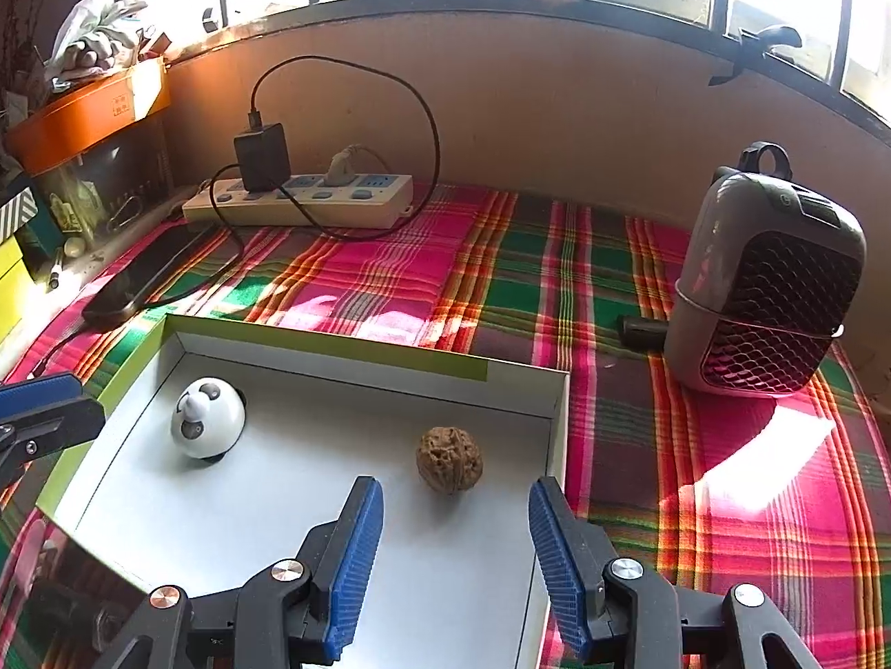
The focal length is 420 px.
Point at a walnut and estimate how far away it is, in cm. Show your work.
Location: (448, 456)
Opposite edges: (441, 427), (457, 491)
Apparent size = √((457 - 441)² + (491 - 427)²) = 66 px
Physical size ≈ 2.8 cm
Distance from the camera = focal length · physical size / apparent size = 420 · 2.8 / 66 = 17.8 cm
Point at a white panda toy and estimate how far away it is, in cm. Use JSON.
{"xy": [207, 418], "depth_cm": 18.9}
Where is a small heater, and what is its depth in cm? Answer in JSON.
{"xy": [774, 260], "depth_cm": 15.4}
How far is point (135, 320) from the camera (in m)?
0.277
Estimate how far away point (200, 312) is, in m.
0.276
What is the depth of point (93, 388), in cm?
22.8
